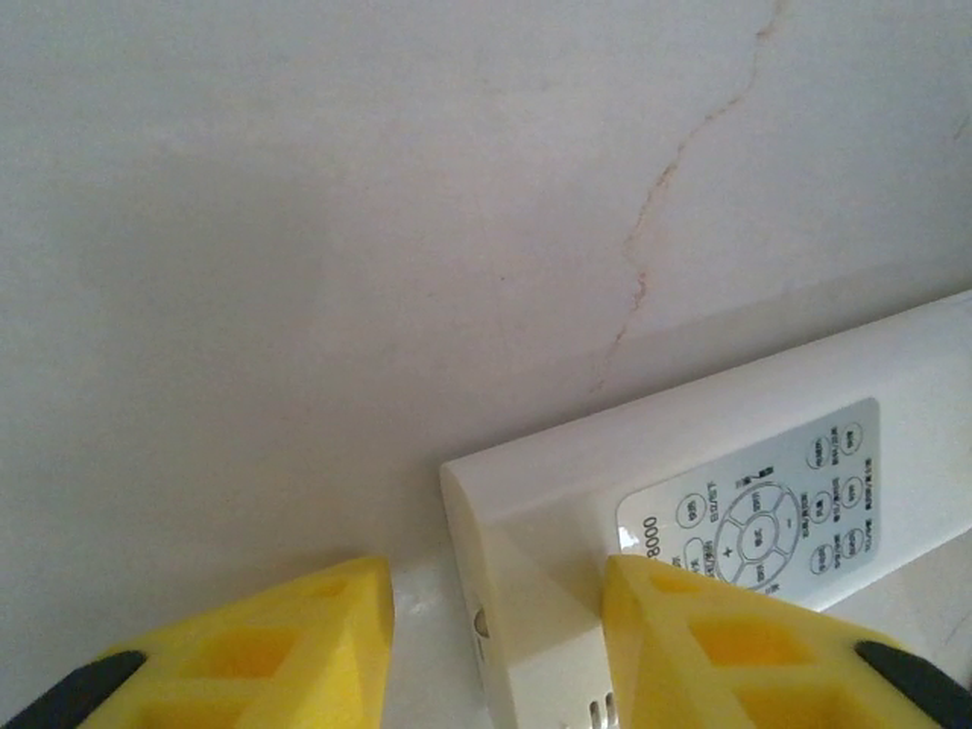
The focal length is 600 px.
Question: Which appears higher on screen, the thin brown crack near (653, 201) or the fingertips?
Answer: the thin brown crack near (653, 201)

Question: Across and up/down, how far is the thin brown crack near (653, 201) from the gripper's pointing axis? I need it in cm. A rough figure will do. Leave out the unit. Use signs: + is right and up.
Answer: [3, 5]

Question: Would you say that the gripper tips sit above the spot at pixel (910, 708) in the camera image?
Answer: yes

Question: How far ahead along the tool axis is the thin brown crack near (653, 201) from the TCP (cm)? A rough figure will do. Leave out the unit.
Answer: 4

